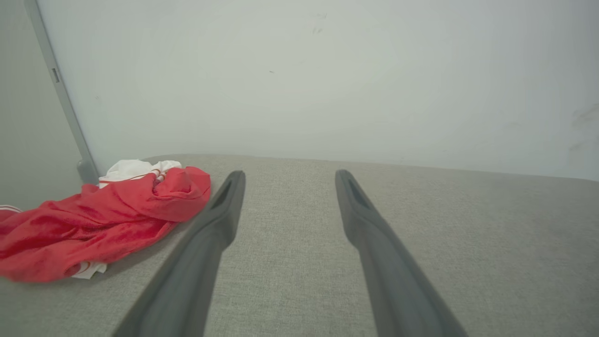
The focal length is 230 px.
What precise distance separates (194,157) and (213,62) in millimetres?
252

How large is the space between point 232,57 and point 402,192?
0.49 m

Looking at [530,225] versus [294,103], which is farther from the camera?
[294,103]

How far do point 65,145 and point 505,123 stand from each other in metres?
1.24

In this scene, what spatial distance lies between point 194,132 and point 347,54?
46.9 centimetres

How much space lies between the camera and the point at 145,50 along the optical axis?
568 mm

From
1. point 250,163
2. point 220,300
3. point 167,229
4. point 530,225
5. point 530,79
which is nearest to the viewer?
point 220,300

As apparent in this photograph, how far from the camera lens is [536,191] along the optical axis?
0.40 metres

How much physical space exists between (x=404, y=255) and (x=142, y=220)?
0.921ft

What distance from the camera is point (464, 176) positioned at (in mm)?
440

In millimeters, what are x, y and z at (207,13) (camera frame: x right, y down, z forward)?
(-211, -347, 523)

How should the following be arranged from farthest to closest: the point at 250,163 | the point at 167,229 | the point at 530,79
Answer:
the point at 530,79 > the point at 250,163 > the point at 167,229

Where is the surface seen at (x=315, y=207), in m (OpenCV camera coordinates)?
(0.025, 0.067, 0.328)

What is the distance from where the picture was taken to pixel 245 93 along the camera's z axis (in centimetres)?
59.9

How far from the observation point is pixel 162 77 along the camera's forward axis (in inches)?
23.45

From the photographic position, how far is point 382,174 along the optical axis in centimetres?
43.2

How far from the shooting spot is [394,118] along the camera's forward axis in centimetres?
59.7

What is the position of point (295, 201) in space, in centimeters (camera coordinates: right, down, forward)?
(-0.4, 6.0, 34.0)

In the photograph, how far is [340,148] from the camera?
2.116 feet

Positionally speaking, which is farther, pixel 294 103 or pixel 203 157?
pixel 294 103

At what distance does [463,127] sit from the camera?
0.59 metres

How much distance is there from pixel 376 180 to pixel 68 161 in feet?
2.84
